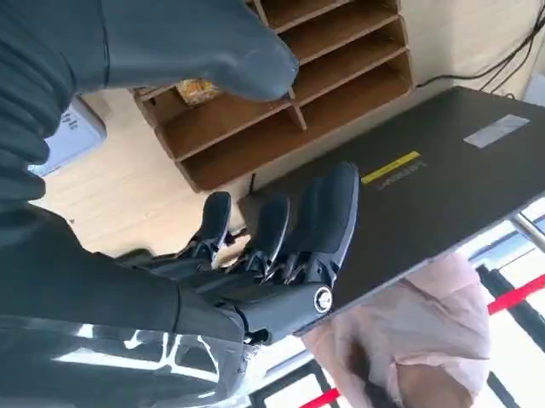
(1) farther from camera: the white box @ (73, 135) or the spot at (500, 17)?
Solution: Looks like the spot at (500, 17).
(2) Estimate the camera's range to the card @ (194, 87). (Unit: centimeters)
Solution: About 28.4 cm.
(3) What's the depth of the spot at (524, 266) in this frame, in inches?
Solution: About 146.4 in.
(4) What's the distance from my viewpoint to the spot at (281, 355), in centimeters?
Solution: 301.6 cm.
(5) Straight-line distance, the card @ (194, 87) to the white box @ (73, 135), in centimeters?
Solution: ~13.1 cm
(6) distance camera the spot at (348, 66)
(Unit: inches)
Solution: Estimated at 11.7 in.
